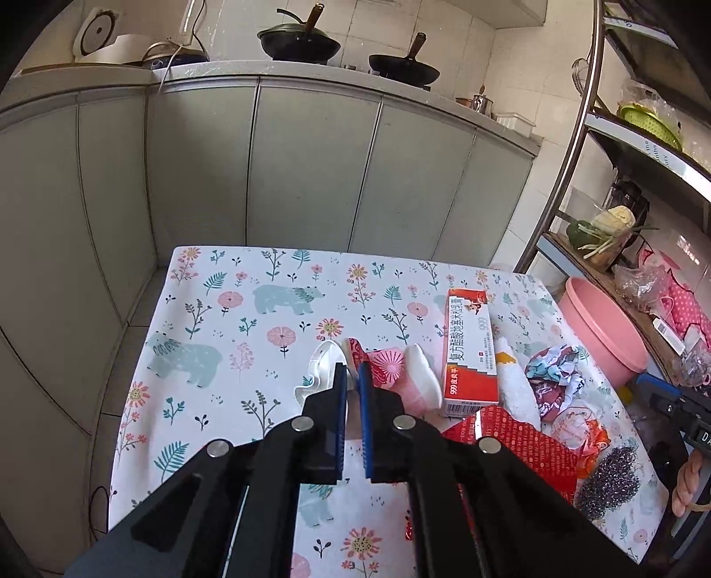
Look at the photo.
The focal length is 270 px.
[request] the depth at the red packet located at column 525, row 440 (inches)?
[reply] 4.2 inches
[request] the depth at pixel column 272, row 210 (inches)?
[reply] 34.8 inches
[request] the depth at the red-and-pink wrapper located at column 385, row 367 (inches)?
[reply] 6.5 inches
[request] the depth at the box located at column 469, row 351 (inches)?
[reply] 7.8 inches
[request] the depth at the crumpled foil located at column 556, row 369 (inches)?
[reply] 7.1 inches
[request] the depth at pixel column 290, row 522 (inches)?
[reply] 1.8 inches
